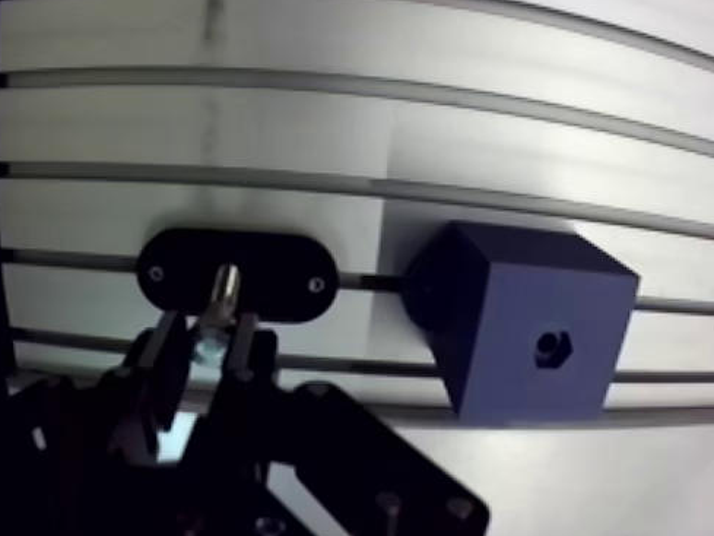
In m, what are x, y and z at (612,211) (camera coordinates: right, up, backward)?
(0.146, 0.033, -0.295)

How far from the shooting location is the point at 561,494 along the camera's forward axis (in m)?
0.341

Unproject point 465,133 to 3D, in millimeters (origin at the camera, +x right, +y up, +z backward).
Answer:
(54, 67, -271)

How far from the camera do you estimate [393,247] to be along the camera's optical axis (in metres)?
0.288

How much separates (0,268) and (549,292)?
290mm

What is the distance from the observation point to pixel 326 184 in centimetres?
28.1

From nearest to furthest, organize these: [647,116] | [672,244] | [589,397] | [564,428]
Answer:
[589,397]
[647,116]
[672,244]
[564,428]

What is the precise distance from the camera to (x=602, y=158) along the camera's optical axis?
0.916ft

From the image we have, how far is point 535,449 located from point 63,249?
0.304 m

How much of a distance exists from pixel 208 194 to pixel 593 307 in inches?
7.52

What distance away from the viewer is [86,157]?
26.0 centimetres

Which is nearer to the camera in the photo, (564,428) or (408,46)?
(408,46)

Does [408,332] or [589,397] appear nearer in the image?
[589,397]

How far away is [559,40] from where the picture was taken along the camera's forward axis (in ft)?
0.845

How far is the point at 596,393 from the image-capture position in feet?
0.798

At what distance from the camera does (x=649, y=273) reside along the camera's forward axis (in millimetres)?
302

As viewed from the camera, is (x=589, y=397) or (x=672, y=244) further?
(x=672, y=244)

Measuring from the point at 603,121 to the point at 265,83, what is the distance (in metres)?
0.182

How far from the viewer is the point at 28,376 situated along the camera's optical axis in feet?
0.961

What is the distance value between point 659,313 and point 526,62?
0.174 meters

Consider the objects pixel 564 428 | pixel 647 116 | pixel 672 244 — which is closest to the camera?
pixel 647 116

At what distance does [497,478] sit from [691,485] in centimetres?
17.3

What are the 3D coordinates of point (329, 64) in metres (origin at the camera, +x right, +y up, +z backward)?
(-0.012, 0.097, -0.256)
